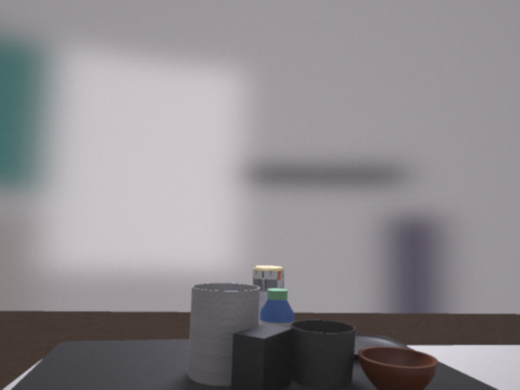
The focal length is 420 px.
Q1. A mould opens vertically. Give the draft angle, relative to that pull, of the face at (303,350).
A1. 3 degrees.

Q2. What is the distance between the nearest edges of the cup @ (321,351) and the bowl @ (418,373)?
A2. 6 millimeters.

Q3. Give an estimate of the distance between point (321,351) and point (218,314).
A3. 134 millimeters.

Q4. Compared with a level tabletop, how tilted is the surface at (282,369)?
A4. 90 degrees.

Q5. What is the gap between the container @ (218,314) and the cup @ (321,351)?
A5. 43 millimeters.

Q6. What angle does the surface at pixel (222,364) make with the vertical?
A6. 0 degrees.

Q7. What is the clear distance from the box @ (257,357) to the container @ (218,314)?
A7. 5 millimeters.

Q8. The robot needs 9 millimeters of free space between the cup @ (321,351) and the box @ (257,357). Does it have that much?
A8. No.

